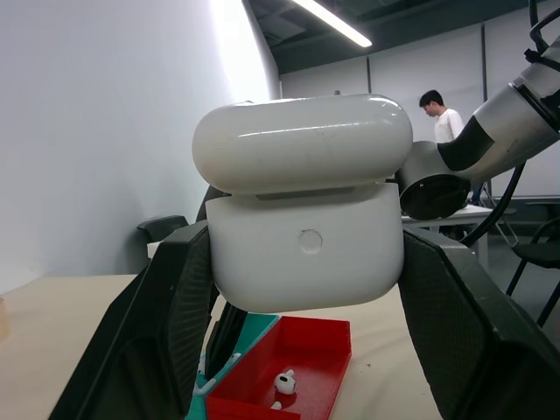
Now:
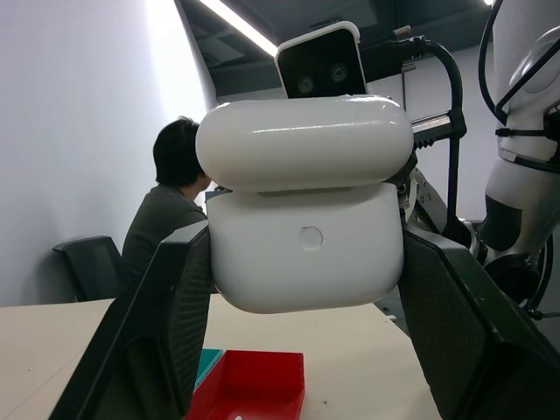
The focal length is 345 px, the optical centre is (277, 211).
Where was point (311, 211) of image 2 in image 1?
moved
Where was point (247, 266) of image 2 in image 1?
moved
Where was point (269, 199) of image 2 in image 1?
moved
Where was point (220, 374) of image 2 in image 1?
[274, 335]
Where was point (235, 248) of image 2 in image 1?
moved
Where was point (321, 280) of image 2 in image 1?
moved
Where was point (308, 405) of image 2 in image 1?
[355, 368]
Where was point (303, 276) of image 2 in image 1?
moved
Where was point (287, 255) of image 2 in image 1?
moved
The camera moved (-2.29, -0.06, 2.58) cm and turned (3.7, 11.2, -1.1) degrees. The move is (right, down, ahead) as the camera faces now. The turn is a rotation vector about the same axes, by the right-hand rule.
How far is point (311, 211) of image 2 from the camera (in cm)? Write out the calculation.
In image 1: it moved, so can't triangulate
Estimated depth ≈ 8.7 cm
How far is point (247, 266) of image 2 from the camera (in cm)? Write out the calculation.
In image 1: it moved, so can't triangulate
Estimated depth ≈ 8.7 cm
